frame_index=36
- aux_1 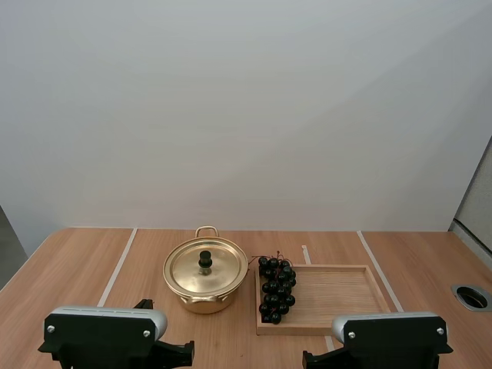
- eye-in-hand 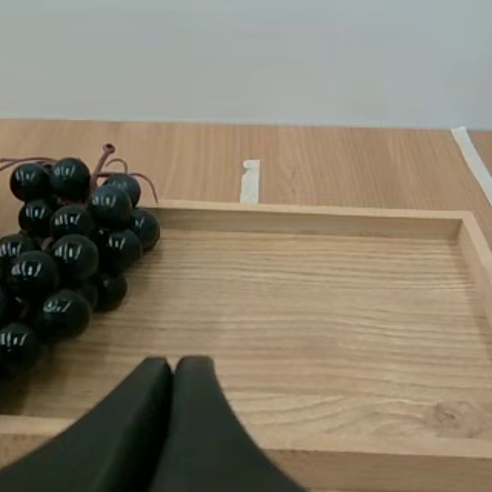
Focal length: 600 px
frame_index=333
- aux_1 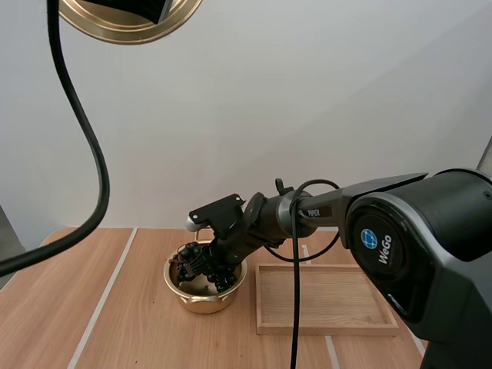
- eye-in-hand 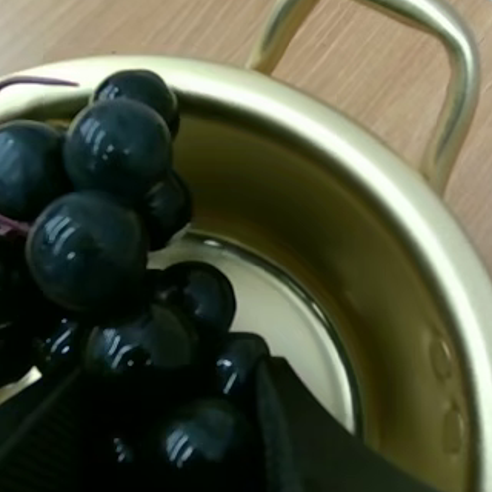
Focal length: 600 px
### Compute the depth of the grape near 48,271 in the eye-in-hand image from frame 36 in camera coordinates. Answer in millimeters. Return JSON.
{"answer_mm": 239}

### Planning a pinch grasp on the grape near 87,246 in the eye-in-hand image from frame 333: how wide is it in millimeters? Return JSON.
{"answer_mm": 20}

